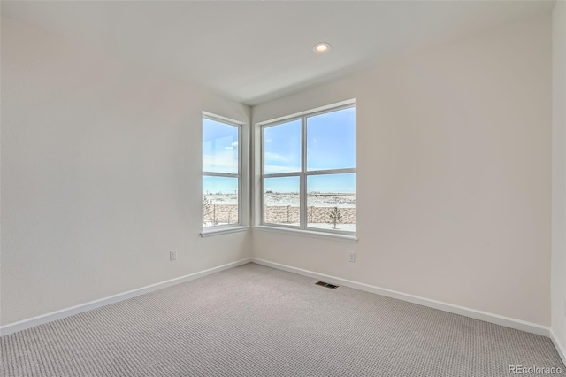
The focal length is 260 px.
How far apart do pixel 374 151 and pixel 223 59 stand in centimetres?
188

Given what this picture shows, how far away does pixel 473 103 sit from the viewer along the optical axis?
226 centimetres

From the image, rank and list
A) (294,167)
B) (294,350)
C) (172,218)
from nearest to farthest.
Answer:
(294,350) < (172,218) < (294,167)

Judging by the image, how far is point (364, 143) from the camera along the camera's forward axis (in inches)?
115

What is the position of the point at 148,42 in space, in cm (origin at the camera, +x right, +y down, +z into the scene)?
(-123, -134, 234)

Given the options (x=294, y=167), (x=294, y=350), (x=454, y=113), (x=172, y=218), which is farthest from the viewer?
(x=294, y=167)

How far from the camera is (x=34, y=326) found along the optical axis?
212 centimetres

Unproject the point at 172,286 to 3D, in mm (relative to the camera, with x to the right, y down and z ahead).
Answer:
(-1313, 1165, 3061)

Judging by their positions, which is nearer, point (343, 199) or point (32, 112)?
point (32, 112)

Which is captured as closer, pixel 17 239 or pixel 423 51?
pixel 17 239

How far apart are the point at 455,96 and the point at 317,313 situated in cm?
237

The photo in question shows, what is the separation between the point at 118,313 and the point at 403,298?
9.10ft

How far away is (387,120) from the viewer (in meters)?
2.75

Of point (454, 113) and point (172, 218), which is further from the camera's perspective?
point (172, 218)

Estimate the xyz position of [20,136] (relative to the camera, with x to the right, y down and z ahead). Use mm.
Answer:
(-2125, -419, 2080)

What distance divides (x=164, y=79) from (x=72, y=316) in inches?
102

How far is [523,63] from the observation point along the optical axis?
205cm

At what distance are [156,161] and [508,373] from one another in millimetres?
3467

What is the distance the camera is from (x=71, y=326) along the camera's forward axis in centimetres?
213

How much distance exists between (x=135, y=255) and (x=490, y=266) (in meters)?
3.42

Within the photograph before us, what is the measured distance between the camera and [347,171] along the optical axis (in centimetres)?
320

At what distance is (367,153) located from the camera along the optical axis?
290cm

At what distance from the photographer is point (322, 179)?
347 centimetres
